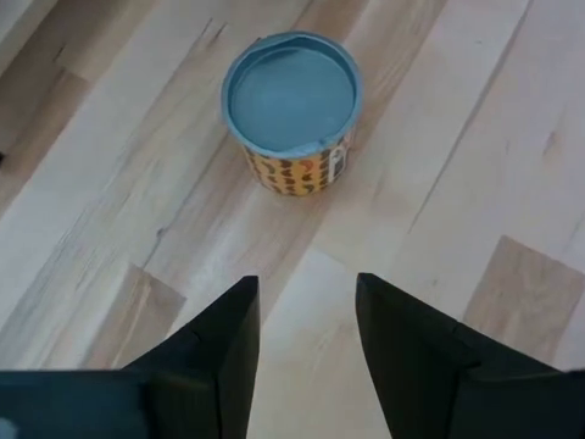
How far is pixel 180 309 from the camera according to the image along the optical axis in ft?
0.716

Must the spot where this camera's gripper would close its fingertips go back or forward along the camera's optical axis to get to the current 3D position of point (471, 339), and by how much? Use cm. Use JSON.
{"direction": "back", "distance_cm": 4.0}

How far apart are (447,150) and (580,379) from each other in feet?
0.687

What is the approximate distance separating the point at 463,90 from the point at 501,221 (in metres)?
0.081

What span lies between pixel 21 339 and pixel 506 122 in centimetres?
30.9

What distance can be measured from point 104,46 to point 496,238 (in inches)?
10.84

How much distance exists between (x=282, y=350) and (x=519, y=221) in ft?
0.480

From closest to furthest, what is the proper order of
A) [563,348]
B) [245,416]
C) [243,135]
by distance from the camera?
[245,416]
[243,135]
[563,348]

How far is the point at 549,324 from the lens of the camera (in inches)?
8.11

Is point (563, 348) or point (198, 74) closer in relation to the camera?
point (563, 348)

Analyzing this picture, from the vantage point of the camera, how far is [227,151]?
0.786 ft

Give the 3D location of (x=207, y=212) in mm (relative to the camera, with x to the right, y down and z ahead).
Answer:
(-50, -4, 231)

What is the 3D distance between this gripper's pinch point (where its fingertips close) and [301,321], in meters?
0.109

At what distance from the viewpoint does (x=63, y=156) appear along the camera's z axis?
0.805 ft

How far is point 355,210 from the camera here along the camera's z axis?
0.743 feet

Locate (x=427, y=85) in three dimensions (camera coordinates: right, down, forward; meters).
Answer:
(0.081, -0.080, 0.242)

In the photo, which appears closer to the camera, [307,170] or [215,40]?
[307,170]

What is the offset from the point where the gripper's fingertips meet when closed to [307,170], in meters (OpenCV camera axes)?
(0.003, -0.044, 0.082)

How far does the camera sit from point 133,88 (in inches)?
10.01

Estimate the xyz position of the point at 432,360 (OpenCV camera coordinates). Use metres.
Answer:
(0.023, 0.023, 0.066)

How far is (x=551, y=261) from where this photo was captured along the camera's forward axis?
21.4cm

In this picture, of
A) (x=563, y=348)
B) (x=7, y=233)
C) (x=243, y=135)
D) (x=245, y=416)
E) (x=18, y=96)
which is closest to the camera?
(x=245, y=416)

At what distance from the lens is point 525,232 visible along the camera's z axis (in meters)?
0.218

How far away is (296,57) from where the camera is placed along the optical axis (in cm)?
19.2

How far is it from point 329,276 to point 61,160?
0.604ft

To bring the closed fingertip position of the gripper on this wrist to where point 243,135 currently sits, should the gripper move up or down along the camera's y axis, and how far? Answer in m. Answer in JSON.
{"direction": "up", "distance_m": 0.058}

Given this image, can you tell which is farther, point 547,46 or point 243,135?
point 547,46
